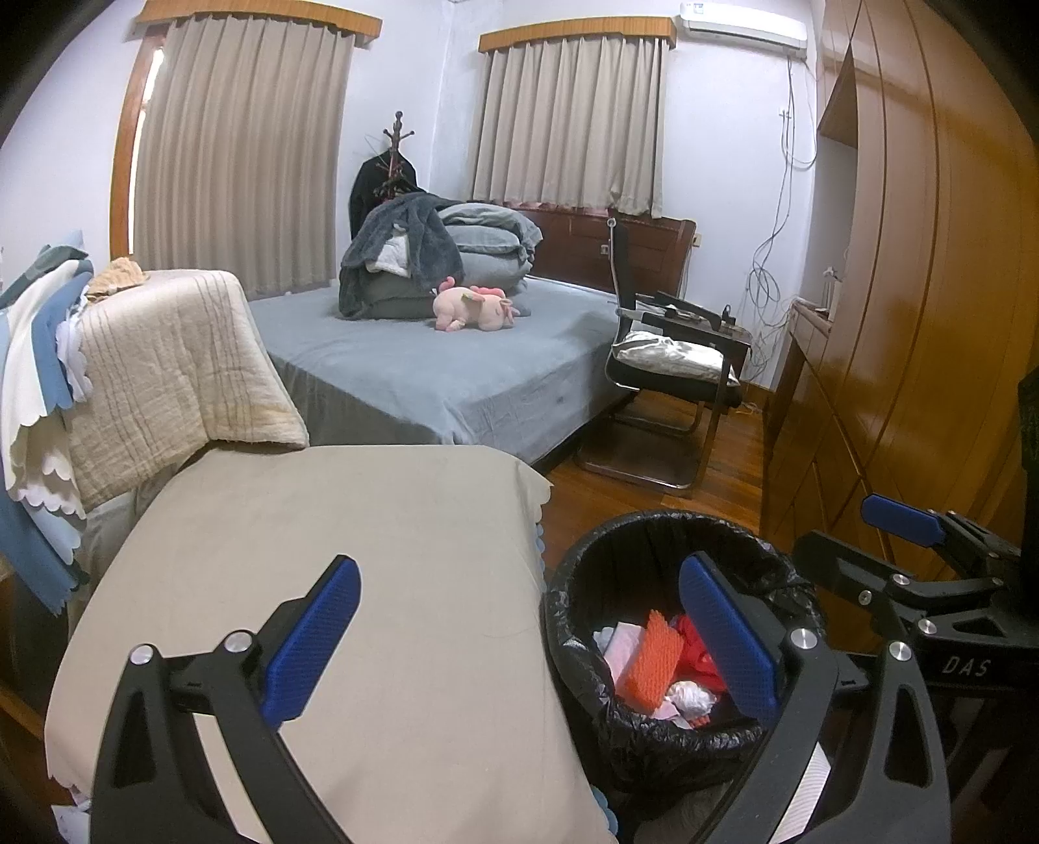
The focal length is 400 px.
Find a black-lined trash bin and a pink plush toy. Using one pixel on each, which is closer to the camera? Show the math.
Black-lined trash bin: at (622, 572), depth ≈ 48.4 cm
Pink plush toy: at (485, 309), depth ≈ 136.6 cm
Comparison: 48.4 < 136.6
Closer to the camera: black-lined trash bin
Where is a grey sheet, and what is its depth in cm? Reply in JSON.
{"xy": [365, 382], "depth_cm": 95.4}
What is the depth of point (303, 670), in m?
0.073
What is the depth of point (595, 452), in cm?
159.6
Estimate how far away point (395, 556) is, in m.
0.429
